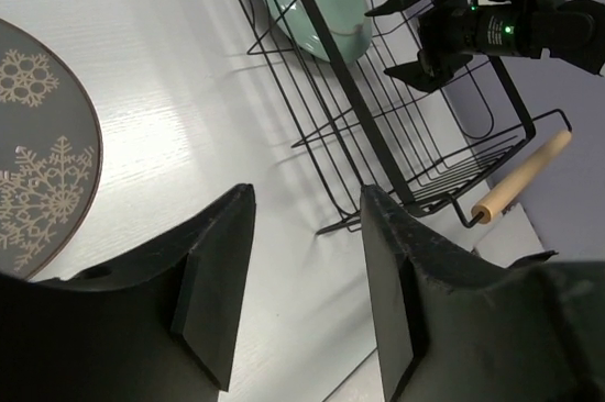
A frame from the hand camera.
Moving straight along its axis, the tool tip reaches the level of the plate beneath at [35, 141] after 4.0 inches.
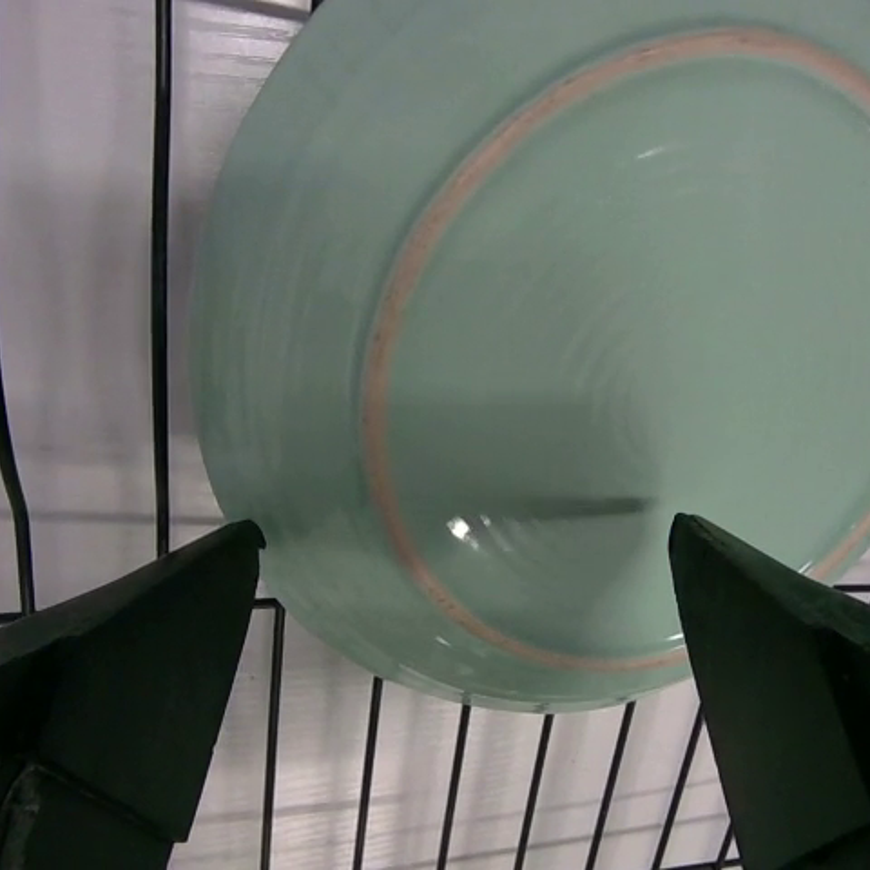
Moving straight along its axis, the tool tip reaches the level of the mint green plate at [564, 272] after 1.2 inches.
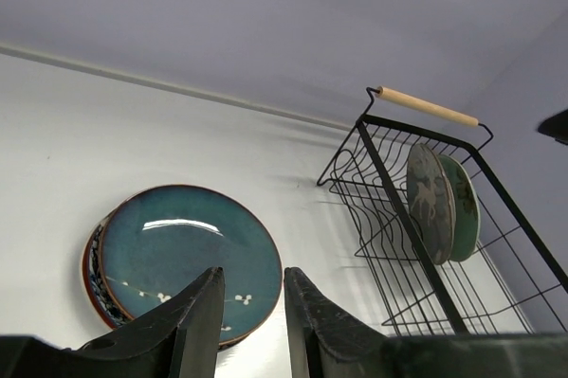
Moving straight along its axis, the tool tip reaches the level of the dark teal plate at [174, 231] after 8.2 inches.
